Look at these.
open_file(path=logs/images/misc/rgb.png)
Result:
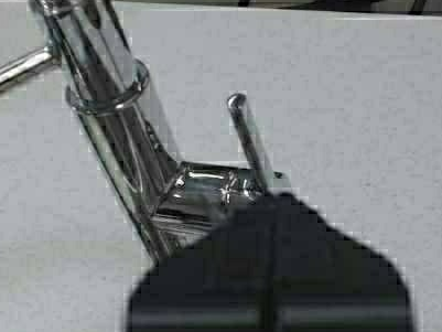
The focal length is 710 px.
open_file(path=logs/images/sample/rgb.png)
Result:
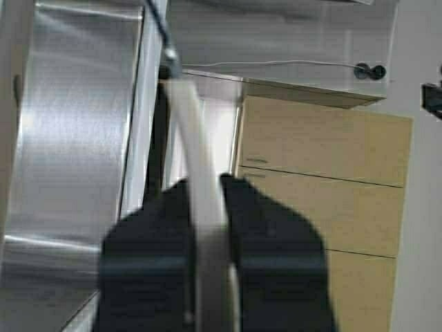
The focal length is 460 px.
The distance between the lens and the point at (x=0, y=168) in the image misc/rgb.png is 706 millimetres.
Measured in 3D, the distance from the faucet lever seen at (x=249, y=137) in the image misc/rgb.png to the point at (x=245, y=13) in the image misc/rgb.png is 517 millimetres.
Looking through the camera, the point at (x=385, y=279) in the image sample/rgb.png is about 1865 millimetres away.
